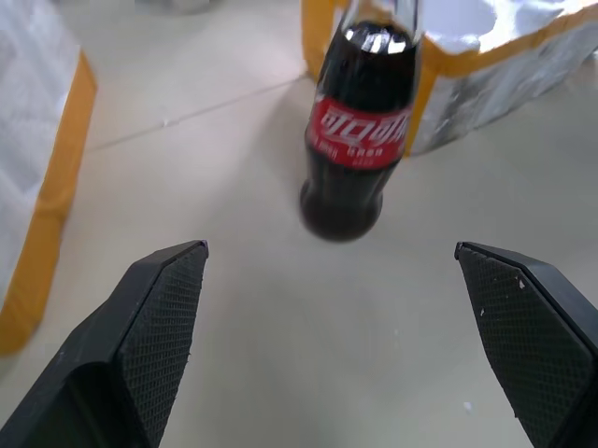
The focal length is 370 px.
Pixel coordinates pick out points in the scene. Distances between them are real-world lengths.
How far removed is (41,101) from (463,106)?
0.955 feet

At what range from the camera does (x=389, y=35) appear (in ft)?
0.513

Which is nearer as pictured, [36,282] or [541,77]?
[36,282]

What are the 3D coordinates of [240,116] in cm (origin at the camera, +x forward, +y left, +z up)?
(31.2, 5.0, 9.4)

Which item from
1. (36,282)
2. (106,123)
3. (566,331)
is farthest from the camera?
(106,123)

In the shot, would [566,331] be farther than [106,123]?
No

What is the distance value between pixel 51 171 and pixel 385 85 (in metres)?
0.212

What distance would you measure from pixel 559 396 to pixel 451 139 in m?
0.278

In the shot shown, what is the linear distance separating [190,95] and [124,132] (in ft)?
0.213

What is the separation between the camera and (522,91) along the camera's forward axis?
1.042 feet

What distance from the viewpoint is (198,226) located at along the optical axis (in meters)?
0.251

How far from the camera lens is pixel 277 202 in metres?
0.264

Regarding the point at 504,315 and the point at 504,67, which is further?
the point at 504,67

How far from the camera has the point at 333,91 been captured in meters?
0.169

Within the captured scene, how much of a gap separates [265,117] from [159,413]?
276 millimetres

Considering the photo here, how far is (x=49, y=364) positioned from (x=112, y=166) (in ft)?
0.822

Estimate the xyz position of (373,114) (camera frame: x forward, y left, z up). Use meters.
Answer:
(0.167, -0.034, 0.051)

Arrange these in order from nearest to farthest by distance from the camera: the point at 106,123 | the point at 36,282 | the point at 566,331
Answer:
the point at 566,331
the point at 36,282
the point at 106,123

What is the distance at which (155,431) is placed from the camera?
0.222 ft

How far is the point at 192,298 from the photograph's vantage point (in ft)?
0.303

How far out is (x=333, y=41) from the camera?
164mm

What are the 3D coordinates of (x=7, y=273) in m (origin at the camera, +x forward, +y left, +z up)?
(0.189, 0.151, -0.024)

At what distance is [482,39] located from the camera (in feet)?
0.737
